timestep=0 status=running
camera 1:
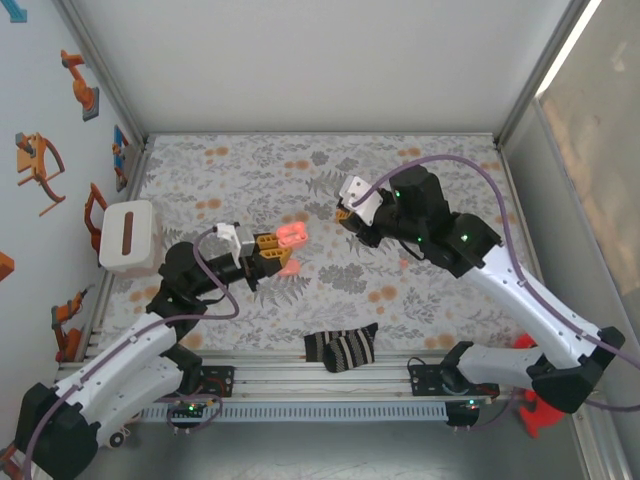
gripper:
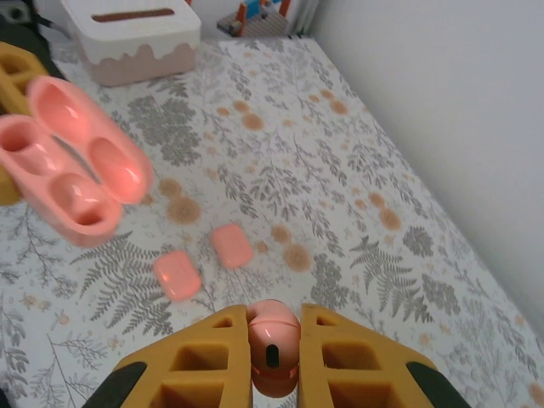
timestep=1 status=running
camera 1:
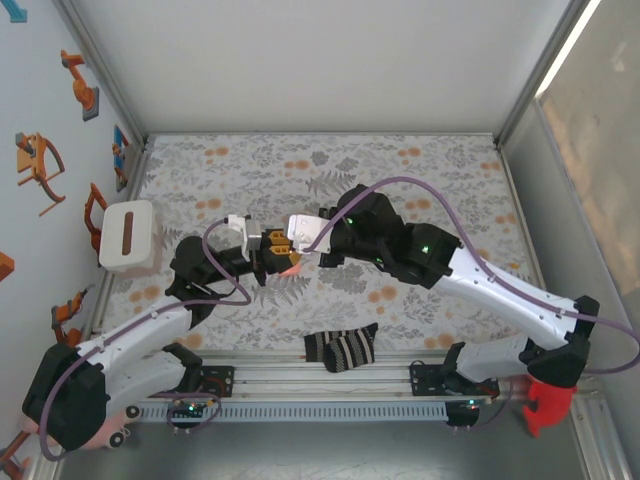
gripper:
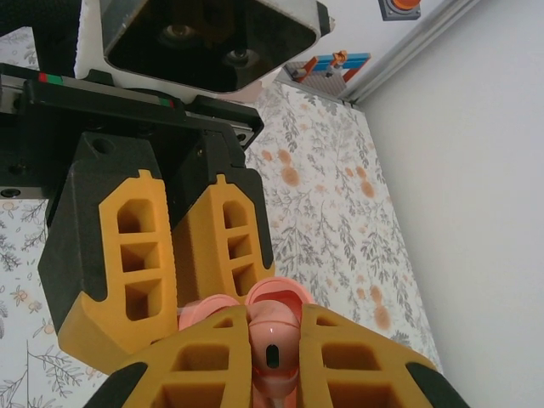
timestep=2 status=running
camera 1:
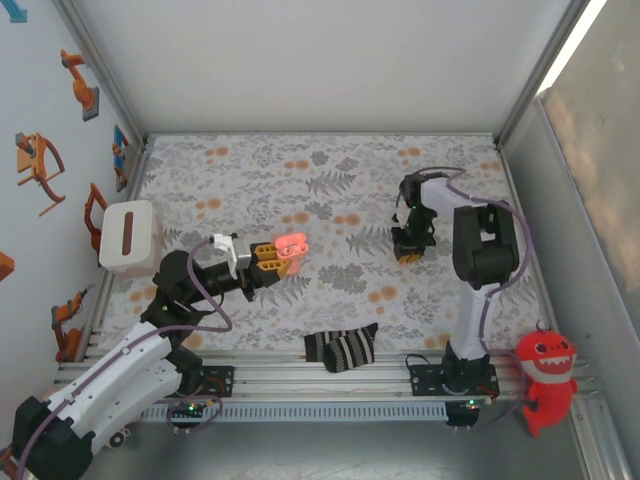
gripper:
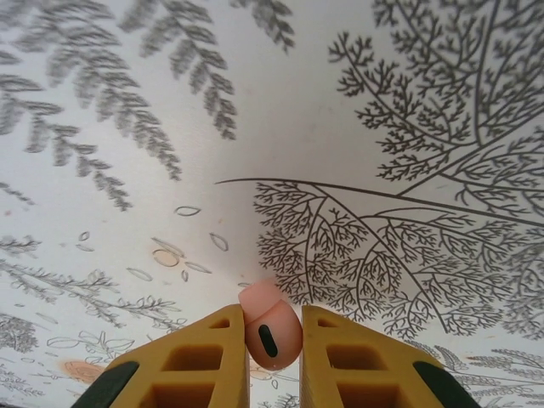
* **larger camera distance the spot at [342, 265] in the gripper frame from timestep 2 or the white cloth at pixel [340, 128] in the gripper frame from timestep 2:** spot at [342, 265] in the gripper frame from timestep 2
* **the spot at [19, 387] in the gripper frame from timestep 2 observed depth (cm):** 19.7
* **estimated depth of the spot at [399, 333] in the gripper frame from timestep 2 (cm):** 10.2
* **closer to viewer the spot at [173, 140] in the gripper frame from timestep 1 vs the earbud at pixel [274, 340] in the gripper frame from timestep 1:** earbud at pixel [274, 340] in the gripper frame from timestep 1
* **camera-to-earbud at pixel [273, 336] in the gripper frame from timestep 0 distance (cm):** 7.8
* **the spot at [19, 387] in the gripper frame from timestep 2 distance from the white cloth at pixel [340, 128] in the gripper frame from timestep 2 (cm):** 24.4
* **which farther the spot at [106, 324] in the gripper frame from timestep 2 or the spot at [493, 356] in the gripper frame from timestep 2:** spot at [106, 324] in the gripper frame from timestep 2
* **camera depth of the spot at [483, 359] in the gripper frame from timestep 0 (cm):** 48.0
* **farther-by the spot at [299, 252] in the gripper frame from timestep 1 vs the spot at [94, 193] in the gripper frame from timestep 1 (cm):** 44.8
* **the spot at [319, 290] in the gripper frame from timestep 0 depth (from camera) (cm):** 46.3
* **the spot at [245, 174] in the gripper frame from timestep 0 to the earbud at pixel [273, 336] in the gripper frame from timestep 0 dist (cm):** 46.3
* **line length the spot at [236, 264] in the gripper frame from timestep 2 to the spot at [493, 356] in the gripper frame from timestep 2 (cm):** 8.5
